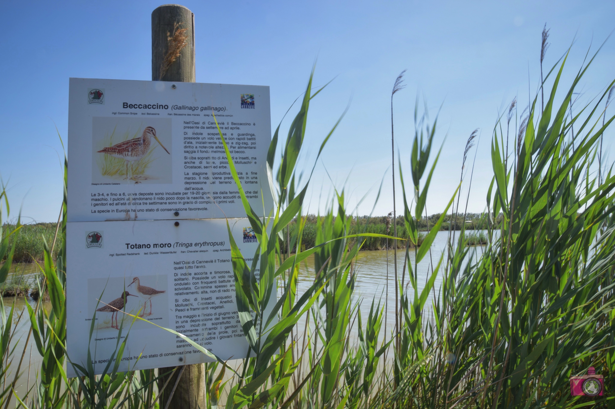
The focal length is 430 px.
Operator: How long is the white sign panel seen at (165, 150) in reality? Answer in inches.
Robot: Approximately 16.2 inches
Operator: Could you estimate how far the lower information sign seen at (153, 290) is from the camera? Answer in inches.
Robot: Approximately 32.8 inches
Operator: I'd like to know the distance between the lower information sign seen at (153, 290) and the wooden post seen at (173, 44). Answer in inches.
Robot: Approximately 20.0 inches
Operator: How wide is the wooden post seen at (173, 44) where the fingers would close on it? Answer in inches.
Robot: Approximately 3.7 inches
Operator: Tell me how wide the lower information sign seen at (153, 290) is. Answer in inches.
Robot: Approximately 14.9 inches
